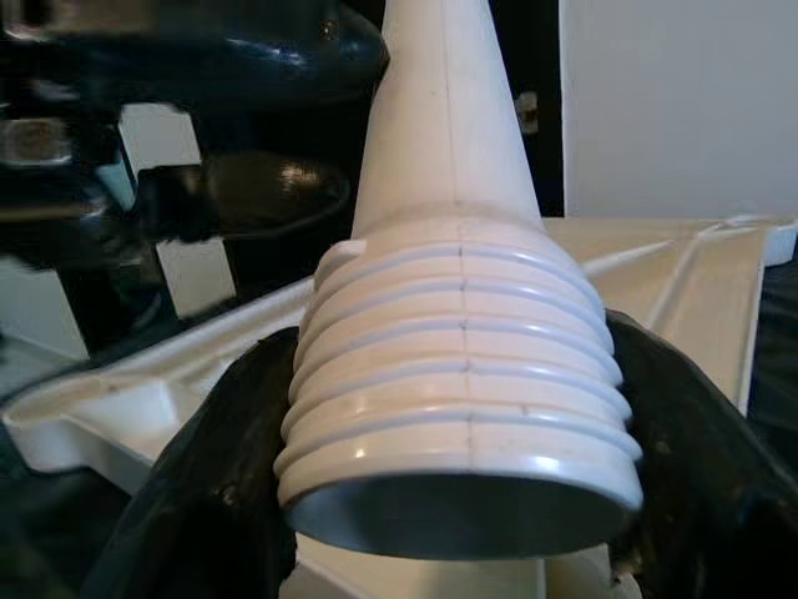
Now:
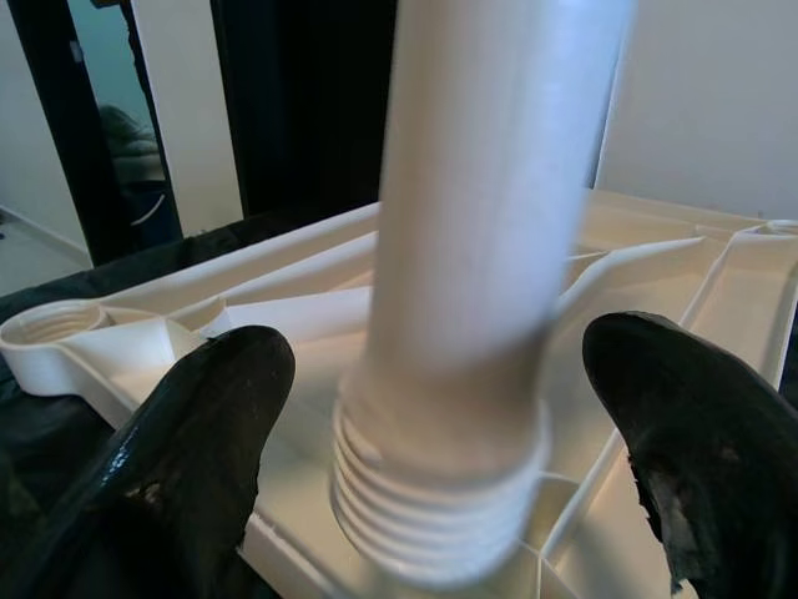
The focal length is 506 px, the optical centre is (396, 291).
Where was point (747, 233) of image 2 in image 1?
[710, 232]
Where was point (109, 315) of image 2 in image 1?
[110, 384]
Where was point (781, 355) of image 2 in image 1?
[753, 324]
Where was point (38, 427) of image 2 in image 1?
[47, 499]
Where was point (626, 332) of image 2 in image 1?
on the gripper
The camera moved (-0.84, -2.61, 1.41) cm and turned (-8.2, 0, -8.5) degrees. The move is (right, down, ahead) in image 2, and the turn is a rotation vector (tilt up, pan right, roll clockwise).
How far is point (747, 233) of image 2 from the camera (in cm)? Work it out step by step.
Same point in image 1: (710, 232)
Lens distortion: small
With the camera's turn undone = (710, 232) rotated by (8.2, 0, 8.5) degrees = (727, 206)
Disparity in y = 206 - 233 = -27 px
Pixels from centre = 206 - 291 = -85 px
Depth = (focal length * move down - pixels from centre * move ahead) / disparity = (506 * (-2.61) - (-85) * 1.41) / (-27) = (-1320.66 - (-119.85)) / (-27) = -1200.81 / (-27) = 44.5 cm
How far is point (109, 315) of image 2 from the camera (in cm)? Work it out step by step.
Same point in image 1: (110, 384)
Lens distortion: small
With the camera's turn undone = (110, 384) rotated by (8.2, 0, 8.5) degrees = (108, 268)
Disparity in y = 268 - 315 = -47 px
Pixels from centre = 268 - 291 = -23 px
Depth = (focal length * move down - pixels from centre * move ahead) / disparity = (506 * (-2.61) - (-23) * 1.41) / (-47) = (-1320.66 - (-32.43)) / (-47) = -1288.23 / (-47) = 27.4 cm
